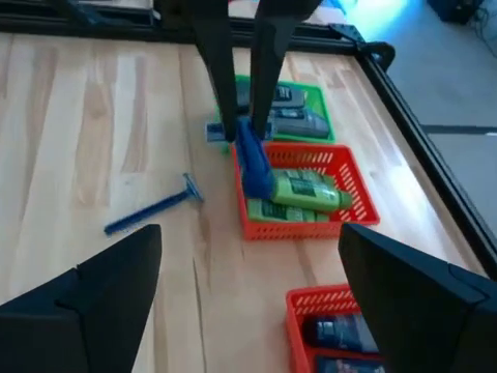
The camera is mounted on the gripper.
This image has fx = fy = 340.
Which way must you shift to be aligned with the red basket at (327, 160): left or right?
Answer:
right
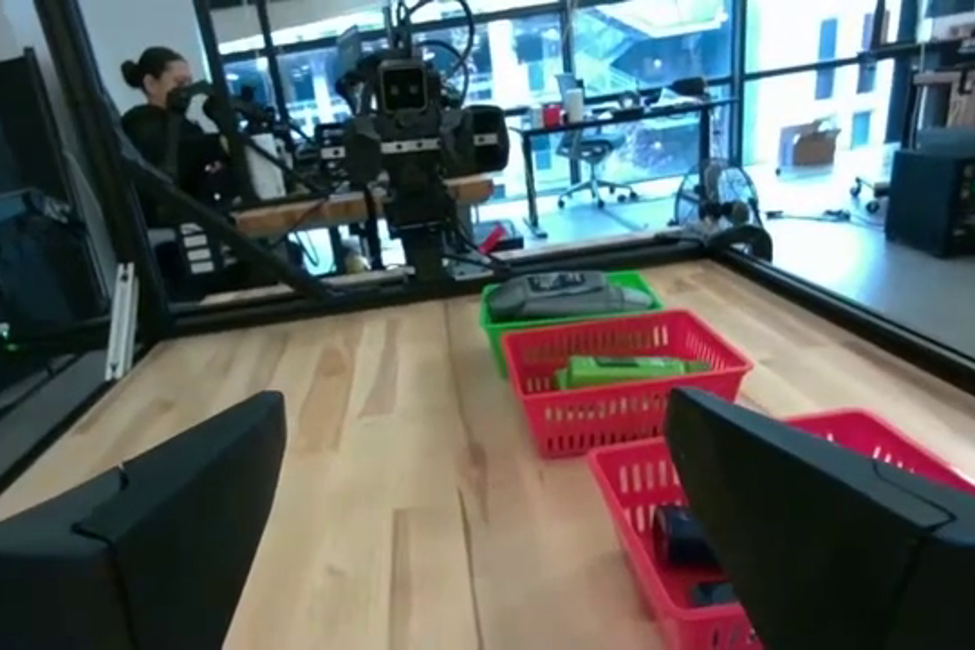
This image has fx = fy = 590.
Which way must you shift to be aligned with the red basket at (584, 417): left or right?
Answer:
right
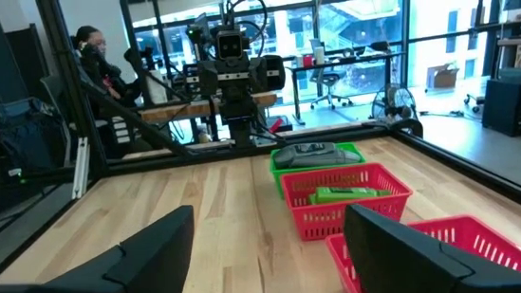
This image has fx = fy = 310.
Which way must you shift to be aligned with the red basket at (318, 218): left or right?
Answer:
right
